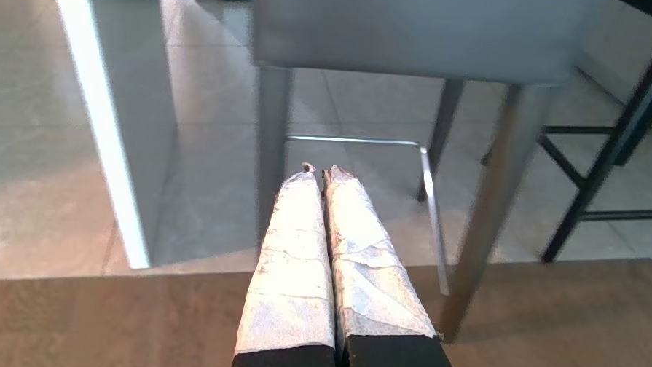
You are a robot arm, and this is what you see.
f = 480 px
- The surface at [170, 164] and the surface at [613, 312]: which one is nearer to the camera?
- The surface at [613, 312]
- the depth at the surface at [391, 199]?
- 125.2 cm
- I'd like the distance from the camera to the surface at [57, 255].
- 98.8 cm
- what depth is the surface at [599, 250] at
- 117.3 cm
- From where this photo was taken, how far away is the surface at [460, 24]?
- 55.8 cm
- How far is the surface at [515, 285] from where the picture was taken?
- 106.4 cm
- Quick check: how far is the surface at [460, 24] from the surface at [599, 250]?
- 85.3 cm
